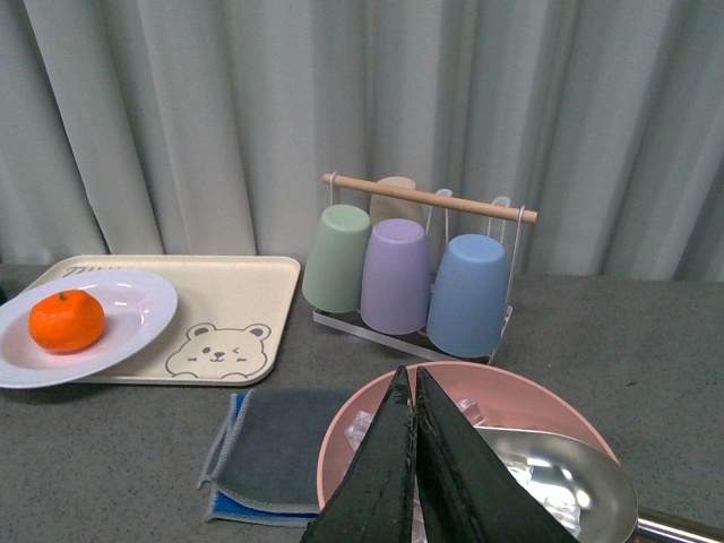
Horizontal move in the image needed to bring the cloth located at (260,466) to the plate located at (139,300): left.
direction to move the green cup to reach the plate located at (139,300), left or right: left
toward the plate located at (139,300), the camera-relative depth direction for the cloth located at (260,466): farther
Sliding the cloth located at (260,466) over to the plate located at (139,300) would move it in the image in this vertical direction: up.
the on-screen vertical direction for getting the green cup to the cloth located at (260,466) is down
